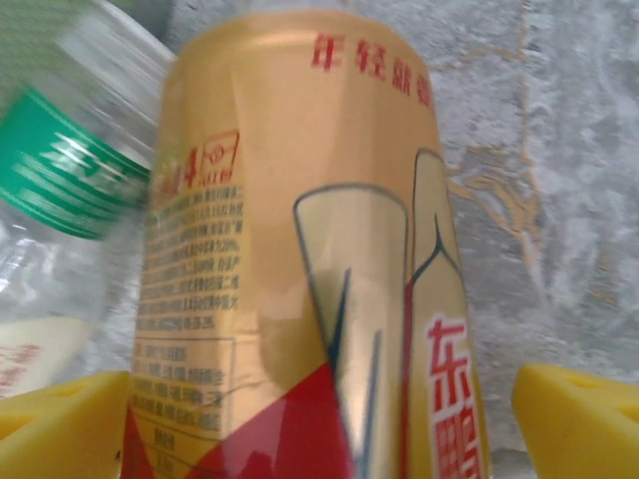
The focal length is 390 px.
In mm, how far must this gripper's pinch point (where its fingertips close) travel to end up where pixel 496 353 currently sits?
52

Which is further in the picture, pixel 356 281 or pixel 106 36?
pixel 106 36

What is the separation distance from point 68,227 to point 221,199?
0.203 feet

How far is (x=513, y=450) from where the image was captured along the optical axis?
0.347ft

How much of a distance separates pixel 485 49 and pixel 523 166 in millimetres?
41

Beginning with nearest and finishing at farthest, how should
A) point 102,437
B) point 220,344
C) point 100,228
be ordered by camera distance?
point 220,344 < point 102,437 < point 100,228

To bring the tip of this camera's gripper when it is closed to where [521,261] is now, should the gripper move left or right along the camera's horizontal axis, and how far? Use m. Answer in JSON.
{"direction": "right", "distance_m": 0.057}

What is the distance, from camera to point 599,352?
0.342 feet

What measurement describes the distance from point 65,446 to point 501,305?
0.109 m

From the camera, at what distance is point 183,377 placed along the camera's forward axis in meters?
0.062

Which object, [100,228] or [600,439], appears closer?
[600,439]

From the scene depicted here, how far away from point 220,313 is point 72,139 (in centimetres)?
6.9

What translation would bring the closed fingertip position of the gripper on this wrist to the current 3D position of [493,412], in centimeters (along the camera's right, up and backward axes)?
(4.7, -1.3, -1.5)

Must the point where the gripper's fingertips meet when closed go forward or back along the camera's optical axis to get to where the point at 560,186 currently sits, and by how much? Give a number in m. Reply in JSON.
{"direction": "forward", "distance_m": 0.019}

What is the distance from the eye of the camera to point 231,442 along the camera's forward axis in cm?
5.8

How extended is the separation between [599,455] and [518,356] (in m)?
0.044

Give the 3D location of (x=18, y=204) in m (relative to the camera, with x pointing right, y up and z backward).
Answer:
(-0.076, 0.009, -0.097)

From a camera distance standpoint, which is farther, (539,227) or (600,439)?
(539,227)

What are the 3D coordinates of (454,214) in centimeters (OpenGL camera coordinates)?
(4.1, 0.8, -11.8)

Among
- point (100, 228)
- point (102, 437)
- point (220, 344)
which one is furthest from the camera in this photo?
point (100, 228)

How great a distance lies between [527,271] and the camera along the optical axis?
0.111 meters

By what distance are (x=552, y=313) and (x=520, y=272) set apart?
0.014 metres

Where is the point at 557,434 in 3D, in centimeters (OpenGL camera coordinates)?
(4.7, -3.9, -7.7)

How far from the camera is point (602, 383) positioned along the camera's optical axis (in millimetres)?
77

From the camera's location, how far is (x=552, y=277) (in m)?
0.110

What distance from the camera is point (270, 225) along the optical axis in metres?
0.062

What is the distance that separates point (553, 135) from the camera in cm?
11.5
